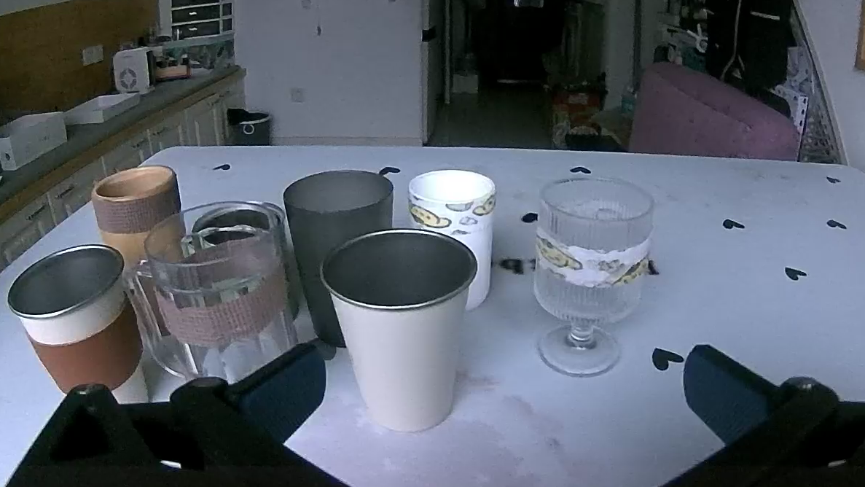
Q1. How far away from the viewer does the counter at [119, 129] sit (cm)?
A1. About 164.1 cm from the camera.

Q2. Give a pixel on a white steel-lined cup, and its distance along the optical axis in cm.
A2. [399, 332], 25.2 cm

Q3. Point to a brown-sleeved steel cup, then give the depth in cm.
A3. [76, 324], 21.6 cm

